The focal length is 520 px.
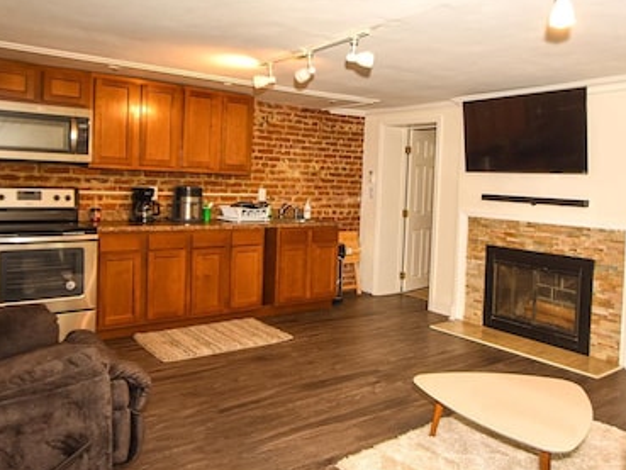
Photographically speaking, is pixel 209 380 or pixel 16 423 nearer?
pixel 16 423

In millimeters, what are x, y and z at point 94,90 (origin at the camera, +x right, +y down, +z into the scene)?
(-1865, -1229, 4286)

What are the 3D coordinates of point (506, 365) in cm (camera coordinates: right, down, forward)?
(150, 100, 426)

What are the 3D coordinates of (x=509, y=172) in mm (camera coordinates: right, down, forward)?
(1846, -605, 4981)

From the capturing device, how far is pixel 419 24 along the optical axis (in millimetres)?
2836

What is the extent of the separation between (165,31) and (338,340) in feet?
9.63

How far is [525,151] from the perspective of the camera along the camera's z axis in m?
4.77

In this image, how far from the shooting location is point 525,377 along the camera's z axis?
3.05 metres

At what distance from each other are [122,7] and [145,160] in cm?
214

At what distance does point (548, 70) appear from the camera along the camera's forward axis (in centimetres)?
390

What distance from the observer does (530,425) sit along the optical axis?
2465 mm

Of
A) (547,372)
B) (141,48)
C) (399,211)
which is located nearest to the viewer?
(141,48)

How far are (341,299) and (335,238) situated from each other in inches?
33.0

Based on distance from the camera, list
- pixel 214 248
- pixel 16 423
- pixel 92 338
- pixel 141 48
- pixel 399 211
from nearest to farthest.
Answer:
pixel 16 423 → pixel 92 338 → pixel 141 48 → pixel 214 248 → pixel 399 211

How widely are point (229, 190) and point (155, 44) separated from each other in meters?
2.33

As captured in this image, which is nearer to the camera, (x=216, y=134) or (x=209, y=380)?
(x=209, y=380)

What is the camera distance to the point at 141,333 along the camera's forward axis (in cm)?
460

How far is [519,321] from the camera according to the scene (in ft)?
16.6

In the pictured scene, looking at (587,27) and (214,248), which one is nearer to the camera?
(587,27)

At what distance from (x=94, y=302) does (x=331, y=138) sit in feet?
11.0

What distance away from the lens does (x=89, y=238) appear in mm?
4119

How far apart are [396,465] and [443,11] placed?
7.54 feet

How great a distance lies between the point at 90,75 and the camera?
4262 millimetres
